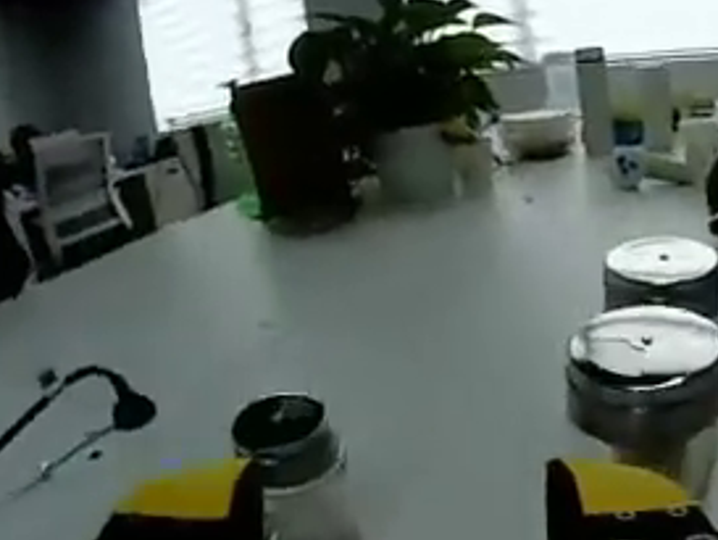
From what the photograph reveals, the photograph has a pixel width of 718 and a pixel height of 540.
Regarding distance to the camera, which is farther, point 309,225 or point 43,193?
point 43,193

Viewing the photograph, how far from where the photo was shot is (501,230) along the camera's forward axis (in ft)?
2.323

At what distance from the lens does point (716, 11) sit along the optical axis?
5.686 ft

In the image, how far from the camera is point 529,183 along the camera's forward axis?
92.6cm

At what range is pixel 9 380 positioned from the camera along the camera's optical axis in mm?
522

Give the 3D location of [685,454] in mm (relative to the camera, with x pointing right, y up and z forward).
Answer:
(102, -62, 148)

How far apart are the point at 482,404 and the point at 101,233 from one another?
9.237 ft

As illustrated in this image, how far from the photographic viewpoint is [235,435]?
226 mm

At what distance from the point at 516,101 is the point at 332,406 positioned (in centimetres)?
227.9

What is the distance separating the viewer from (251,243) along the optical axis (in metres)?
0.887

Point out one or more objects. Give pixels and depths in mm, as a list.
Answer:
- potted plant (393,98): 877 mm
- small metal-capped shaker (298,478): 217 mm
- white table (419,306): 531 mm

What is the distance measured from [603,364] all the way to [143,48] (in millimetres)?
4473

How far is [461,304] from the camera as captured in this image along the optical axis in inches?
20.34

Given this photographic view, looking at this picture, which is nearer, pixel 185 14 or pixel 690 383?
pixel 690 383

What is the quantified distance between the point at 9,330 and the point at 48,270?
7.286 ft

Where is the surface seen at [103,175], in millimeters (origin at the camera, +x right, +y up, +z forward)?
(-1406, 487, 2770)

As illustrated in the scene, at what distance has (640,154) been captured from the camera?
75.9cm

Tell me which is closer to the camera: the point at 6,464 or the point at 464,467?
the point at 464,467
